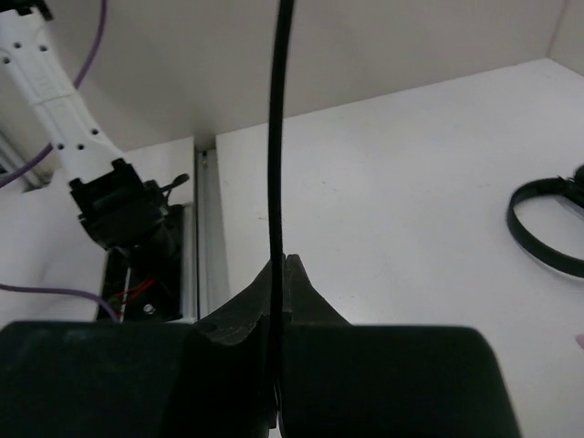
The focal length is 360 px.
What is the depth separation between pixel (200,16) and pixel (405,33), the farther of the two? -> 8.6cm
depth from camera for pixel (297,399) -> 2.9cm
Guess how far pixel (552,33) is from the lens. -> 69.7cm
